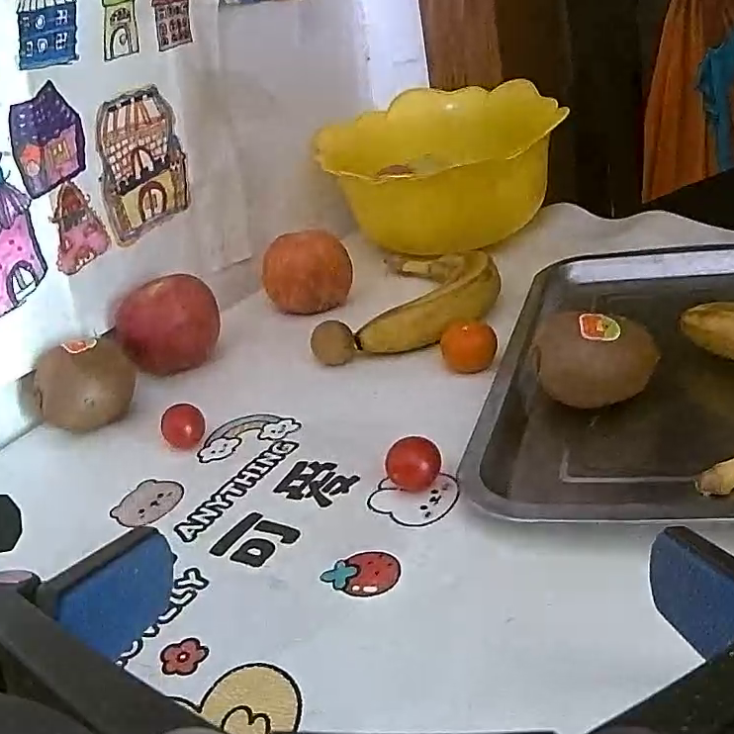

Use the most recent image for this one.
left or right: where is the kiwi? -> right
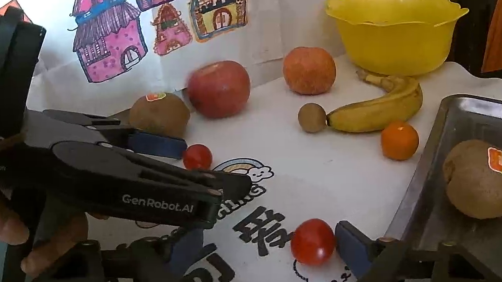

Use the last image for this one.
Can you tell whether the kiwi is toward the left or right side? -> right
